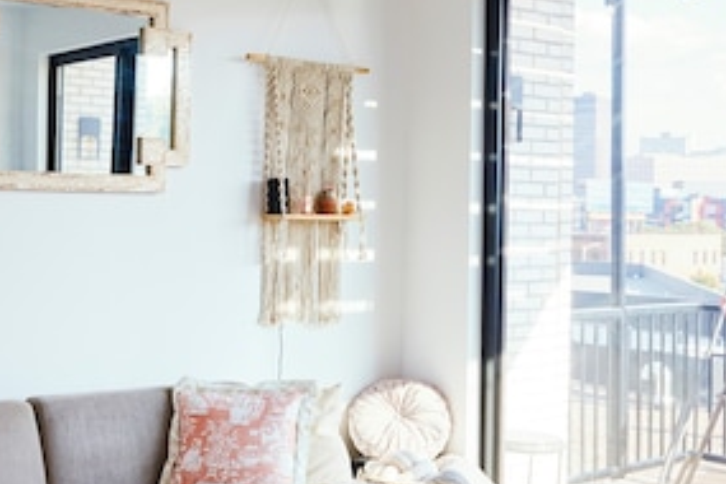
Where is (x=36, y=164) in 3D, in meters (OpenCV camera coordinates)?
(-1.08, -0.26, 3.43)

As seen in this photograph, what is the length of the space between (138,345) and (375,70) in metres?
1.56

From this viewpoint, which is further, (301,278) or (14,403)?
(301,278)

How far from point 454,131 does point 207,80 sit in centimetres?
107

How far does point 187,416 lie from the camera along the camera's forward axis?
3.47 metres

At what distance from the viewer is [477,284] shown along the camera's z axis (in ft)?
14.3

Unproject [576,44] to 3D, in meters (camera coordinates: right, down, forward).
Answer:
(0.81, -0.76, 4.11)

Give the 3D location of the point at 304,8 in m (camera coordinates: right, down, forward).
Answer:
(-0.24, -0.93, 4.20)

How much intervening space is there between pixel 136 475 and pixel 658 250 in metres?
1.95

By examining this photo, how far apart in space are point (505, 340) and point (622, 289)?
23.3 inches

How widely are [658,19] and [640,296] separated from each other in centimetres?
99

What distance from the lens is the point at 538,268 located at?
4263 mm

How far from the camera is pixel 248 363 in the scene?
4051 millimetres

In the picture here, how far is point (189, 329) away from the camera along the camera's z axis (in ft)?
12.7

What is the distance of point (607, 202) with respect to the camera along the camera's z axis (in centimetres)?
400

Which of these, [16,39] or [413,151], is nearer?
[16,39]

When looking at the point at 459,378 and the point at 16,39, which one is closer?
the point at 16,39

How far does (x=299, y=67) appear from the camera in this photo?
13.6 feet

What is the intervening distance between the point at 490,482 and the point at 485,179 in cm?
119

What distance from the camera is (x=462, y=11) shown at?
4.34 meters

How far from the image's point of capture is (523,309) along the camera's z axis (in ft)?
14.2
